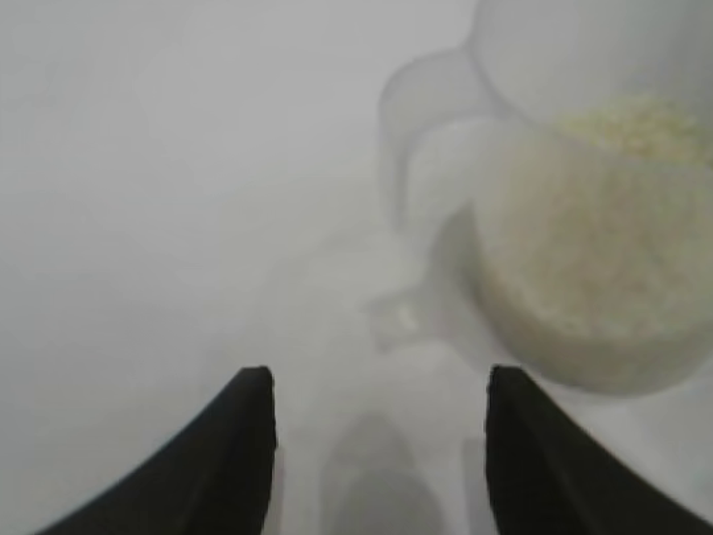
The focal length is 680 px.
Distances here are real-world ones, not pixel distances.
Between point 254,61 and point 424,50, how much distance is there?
6.2cm

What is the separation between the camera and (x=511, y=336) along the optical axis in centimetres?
16.1

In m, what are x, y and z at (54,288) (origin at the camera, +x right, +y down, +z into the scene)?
(-0.082, 0.006, 0.190)

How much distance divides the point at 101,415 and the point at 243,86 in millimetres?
125

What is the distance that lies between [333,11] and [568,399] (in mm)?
179

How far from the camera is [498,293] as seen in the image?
15.7 cm

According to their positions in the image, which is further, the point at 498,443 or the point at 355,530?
the point at 355,530

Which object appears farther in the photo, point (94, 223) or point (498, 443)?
point (94, 223)

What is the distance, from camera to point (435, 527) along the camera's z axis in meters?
0.142

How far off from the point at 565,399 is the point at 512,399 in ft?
0.195

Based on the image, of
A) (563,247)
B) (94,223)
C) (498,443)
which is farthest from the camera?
(94,223)

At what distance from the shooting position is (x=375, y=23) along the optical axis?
258 mm

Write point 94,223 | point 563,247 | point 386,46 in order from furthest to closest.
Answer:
point 386,46 → point 94,223 → point 563,247

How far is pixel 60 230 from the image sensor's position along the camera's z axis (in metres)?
0.203

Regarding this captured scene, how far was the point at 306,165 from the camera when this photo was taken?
21.2 cm

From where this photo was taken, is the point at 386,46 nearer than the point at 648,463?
No

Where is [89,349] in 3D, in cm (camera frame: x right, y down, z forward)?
(-6.8, 2.1, 17.7)

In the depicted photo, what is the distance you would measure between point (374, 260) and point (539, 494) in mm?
103

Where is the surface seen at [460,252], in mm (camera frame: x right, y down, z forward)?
(28, -4, 186)

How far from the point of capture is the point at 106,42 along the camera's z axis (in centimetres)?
26.3

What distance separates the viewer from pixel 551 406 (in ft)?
0.338

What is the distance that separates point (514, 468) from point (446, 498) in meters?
0.048

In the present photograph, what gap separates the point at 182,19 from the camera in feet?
0.882
